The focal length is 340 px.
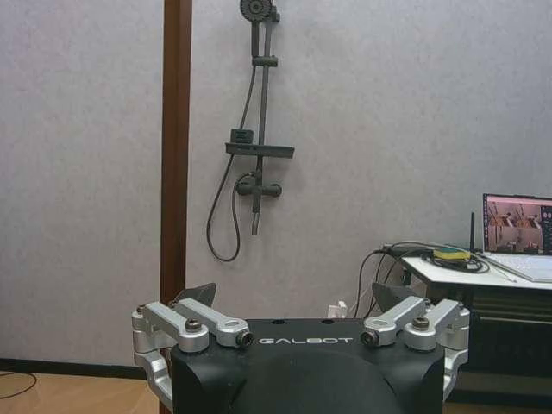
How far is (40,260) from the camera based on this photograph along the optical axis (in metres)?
1.546

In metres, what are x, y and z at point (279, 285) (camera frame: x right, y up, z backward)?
(0.007, -0.331, -1.539)

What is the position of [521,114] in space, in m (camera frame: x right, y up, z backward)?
(1.037, 0.416, -1.431)

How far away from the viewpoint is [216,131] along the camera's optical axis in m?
1.460

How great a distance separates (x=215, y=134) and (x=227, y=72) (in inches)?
10.41

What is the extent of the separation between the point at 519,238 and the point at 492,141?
43.6 centimetres

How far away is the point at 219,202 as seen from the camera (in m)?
1.492

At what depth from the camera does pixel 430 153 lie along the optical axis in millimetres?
1458

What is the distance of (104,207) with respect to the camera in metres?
1.509

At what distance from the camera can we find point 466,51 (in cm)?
140.4

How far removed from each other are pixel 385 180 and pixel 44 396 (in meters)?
1.748

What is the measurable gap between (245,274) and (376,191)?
690 mm

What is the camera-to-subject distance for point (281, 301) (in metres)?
1.548

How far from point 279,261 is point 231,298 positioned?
28.1 centimetres

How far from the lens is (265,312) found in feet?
5.095

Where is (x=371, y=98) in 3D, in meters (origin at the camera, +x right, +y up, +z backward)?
(0.397, 0.480, -1.435)

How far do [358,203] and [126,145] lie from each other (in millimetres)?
1044

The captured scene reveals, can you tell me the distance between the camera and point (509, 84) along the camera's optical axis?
1.418 m
